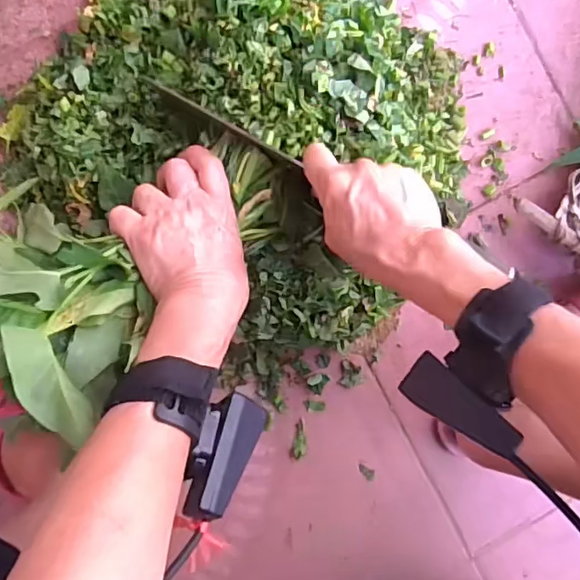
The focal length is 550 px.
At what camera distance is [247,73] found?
1.338 ft

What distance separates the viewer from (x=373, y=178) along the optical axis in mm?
355

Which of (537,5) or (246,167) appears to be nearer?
(246,167)

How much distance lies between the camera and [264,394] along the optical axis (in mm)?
531

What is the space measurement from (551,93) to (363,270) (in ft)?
1.07

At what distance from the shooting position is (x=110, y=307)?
0.37 m

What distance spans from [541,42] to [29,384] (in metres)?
0.54

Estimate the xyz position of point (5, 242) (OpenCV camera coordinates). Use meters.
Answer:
(-0.201, -0.035, 0.406)

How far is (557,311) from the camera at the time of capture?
277 millimetres

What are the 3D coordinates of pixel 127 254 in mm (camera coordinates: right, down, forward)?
(-110, -25, 385)

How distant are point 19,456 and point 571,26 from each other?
0.65 meters

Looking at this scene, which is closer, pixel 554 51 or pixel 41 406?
pixel 41 406

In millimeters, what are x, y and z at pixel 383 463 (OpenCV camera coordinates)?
(90, 164, 546)

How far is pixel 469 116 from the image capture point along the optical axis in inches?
20.47

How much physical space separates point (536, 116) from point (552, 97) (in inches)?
1.00

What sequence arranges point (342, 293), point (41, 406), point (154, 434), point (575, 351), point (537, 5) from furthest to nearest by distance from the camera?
point (537, 5) > point (342, 293) > point (41, 406) > point (154, 434) > point (575, 351)

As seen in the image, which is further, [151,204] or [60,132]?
[60,132]

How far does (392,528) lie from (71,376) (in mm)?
361

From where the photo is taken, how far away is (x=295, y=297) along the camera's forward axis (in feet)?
1.45

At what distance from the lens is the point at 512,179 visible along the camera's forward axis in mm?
528

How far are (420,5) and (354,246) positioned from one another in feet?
1.02

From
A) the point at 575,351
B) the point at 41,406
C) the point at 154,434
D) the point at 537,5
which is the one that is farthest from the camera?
the point at 537,5

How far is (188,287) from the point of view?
0.36 metres
